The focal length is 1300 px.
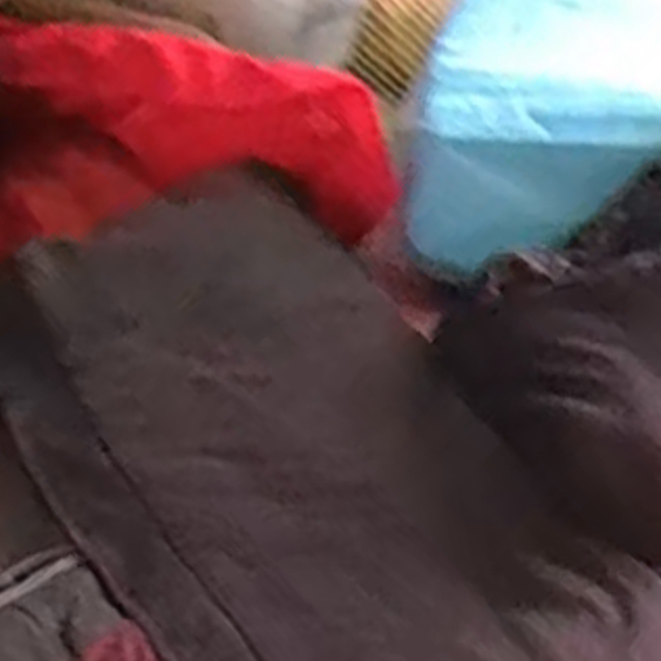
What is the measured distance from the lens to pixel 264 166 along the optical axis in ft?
2.881

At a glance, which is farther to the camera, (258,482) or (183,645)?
(258,482)

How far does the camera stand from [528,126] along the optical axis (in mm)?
865

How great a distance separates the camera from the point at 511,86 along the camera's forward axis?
0.866 metres

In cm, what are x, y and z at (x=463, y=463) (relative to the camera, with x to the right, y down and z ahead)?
(7.9, 7.9, 77.0)

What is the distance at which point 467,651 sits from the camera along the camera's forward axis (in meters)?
0.681

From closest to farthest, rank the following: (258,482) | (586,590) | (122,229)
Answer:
(586,590)
(258,482)
(122,229)

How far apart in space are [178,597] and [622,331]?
0.995 ft

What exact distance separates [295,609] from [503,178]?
32.9cm

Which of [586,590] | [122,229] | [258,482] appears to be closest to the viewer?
[586,590]

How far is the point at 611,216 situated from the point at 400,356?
17.2 cm

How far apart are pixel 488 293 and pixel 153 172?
0.237 m

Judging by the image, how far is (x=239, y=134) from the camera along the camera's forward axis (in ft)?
2.823

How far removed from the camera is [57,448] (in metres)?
0.764

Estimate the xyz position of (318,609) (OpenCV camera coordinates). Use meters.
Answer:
(-0.006, 0.155, 0.715)

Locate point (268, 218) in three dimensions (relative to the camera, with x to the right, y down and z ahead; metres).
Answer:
(-0.040, -0.073, 0.867)

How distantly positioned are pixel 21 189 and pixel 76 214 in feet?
0.184

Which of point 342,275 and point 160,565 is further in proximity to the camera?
point 342,275

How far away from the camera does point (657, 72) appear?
0.947 meters

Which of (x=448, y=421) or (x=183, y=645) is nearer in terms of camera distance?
(x=183, y=645)

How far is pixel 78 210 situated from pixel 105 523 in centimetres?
34.0

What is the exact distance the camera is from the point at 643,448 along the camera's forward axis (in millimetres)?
701

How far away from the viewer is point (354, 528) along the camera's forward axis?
75.9 cm
